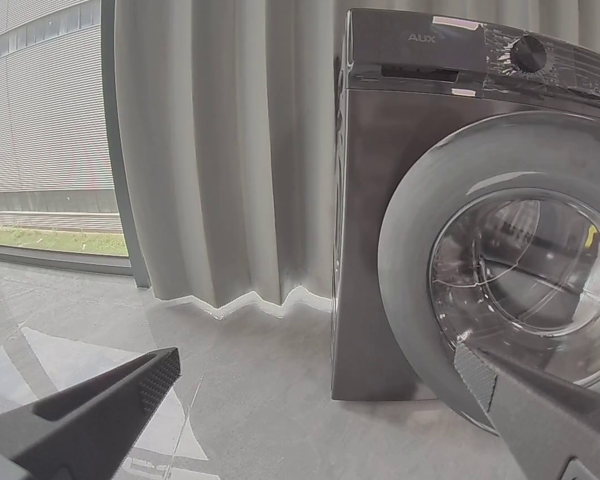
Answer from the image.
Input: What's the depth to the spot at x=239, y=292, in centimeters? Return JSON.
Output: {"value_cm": 106.6}
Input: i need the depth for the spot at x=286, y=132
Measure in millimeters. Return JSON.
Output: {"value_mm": 812}
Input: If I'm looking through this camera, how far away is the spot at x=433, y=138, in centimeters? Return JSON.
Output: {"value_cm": 41.0}
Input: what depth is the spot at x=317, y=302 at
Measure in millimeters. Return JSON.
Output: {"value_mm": 1069}
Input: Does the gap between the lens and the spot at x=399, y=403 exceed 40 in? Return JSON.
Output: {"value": false}
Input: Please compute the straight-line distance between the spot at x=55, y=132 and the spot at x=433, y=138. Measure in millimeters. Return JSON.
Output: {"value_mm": 1540}
